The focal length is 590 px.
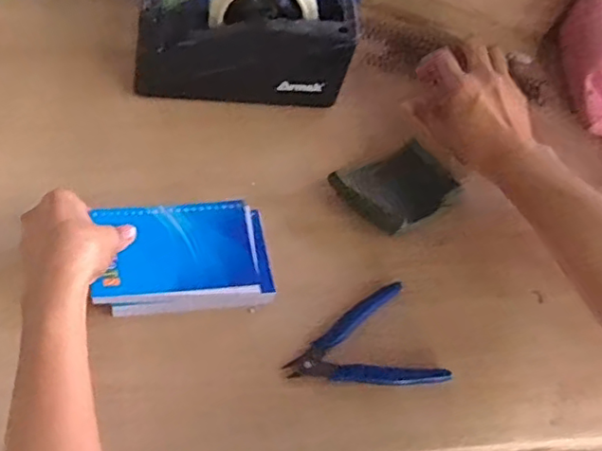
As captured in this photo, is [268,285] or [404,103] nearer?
[268,285]

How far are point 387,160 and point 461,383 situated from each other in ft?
0.667

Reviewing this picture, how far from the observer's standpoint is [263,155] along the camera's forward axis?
1.919ft

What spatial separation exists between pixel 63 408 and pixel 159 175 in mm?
295

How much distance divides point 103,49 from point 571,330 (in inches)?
20.17

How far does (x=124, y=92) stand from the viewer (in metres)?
0.596

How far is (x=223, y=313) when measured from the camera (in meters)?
0.490

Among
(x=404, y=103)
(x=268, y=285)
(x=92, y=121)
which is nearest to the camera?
(x=268, y=285)

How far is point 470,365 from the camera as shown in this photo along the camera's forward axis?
518 mm

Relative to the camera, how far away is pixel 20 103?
1.879 ft

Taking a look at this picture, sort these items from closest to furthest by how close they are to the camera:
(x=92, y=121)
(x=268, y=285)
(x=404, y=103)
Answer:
(x=268, y=285)
(x=92, y=121)
(x=404, y=103)

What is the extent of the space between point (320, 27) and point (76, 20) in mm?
281

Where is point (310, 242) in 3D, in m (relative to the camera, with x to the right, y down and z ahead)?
(0.003, 0.015, 0.535)

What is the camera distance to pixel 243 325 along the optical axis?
49.1cm

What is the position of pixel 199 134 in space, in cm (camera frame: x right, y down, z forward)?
(-10.4, -9.2, 58.6)

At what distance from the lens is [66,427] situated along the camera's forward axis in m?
0.305

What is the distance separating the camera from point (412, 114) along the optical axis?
63.7 centimetres

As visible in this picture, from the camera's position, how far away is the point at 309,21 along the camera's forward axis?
55.0 cm

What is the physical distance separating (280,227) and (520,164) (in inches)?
8.26

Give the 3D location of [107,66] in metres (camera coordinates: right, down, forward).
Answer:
(-0.207, -0.171, 0.607)

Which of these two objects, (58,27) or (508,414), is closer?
(508,414)

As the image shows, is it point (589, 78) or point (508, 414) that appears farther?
point (589, 78)

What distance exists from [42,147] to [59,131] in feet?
0.084
